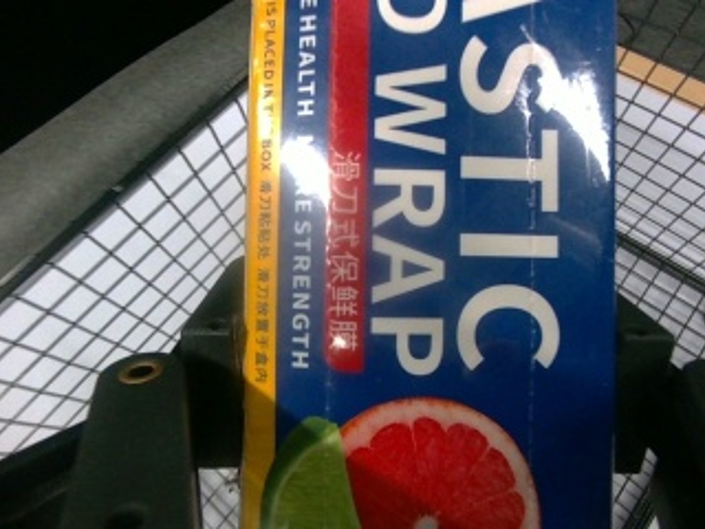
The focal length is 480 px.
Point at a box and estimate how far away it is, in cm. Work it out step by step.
Pixel: (430, 281)
Endpoints: (247, 263), (611, 263)
Span in the image = 611 - 247 = 364 px
Actual span: about 4.5 cm
Distance from the camera = focal length * actual span / span in the image = 480 * 4.5 / 364 = 5.9 cm
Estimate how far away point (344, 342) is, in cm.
5.9
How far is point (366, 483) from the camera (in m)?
0.059
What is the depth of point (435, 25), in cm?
6.0
